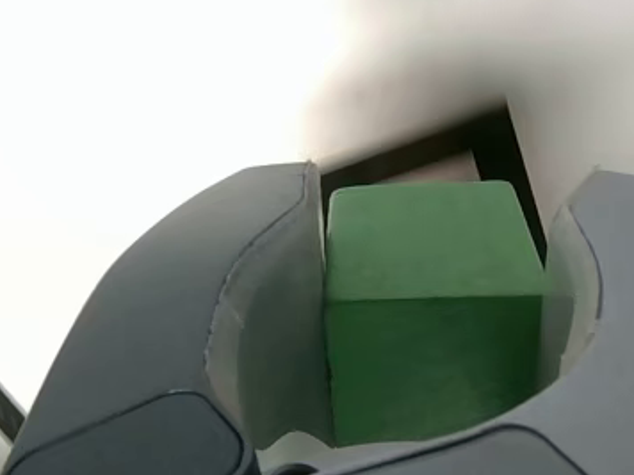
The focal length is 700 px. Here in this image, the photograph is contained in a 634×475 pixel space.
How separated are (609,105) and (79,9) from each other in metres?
0.200

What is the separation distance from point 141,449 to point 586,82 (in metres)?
0.237

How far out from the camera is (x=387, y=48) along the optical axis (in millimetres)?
254

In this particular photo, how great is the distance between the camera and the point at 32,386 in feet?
1.122

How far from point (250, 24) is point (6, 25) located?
0.293ft

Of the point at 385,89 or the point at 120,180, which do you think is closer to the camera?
the point at 385,89

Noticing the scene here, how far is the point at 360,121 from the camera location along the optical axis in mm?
268

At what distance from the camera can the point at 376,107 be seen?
0.872 feet

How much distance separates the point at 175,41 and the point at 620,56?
164 millimetres

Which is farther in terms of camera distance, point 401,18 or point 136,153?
point 136,153

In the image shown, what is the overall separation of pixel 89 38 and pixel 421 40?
12.1cm

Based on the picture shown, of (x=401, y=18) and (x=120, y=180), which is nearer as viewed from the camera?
(x=401, y=18)

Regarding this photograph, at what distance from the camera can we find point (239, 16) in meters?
0.249

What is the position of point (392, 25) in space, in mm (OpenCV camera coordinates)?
(27, -76, 250)

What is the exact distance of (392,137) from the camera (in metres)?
0.272

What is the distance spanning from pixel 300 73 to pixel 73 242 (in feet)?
0.405

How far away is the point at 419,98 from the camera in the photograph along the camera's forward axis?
26.3 centimetres

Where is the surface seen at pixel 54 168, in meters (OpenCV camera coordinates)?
(-0.106, -0.028, 0.281)

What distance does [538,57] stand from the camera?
0.254m

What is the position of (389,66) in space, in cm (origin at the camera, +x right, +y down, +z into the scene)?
(2.7, -6.3, 25.7)

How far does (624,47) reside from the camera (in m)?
0.252
